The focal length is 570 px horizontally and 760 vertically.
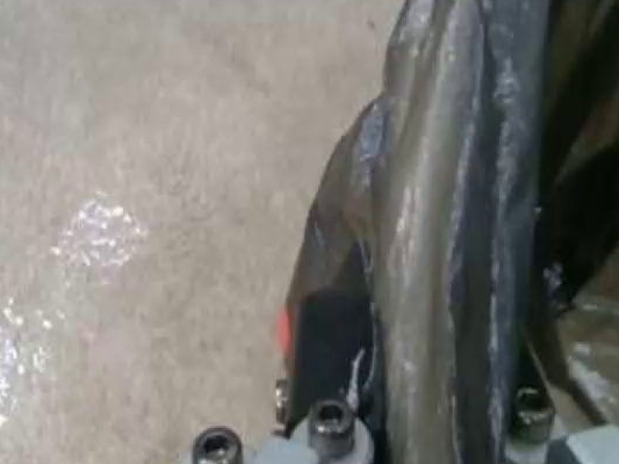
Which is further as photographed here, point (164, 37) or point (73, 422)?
point (164, 37)

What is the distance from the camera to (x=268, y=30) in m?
0.42

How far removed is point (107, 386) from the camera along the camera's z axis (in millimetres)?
309

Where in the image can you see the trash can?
(458,205)

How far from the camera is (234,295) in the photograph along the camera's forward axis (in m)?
0.34

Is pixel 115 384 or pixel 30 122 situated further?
pixel 30 122

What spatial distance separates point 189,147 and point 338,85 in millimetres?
109

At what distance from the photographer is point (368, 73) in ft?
1.35

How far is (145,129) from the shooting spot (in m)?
0.38

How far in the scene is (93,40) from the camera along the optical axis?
0.40m

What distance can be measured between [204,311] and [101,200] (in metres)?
0.09

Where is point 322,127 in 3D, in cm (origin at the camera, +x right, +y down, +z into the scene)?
(0.9, -5.2, 39.0)

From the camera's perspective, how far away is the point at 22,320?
32.1cm

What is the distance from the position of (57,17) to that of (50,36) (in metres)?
0.01

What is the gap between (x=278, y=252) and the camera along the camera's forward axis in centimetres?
34.9

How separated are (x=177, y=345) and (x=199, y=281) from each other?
1.26 inches

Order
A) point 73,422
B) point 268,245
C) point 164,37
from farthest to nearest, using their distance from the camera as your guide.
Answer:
point 164,37 > point 268,245 > point 73,422

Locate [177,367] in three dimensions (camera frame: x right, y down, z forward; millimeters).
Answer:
(-73, 57, 316)
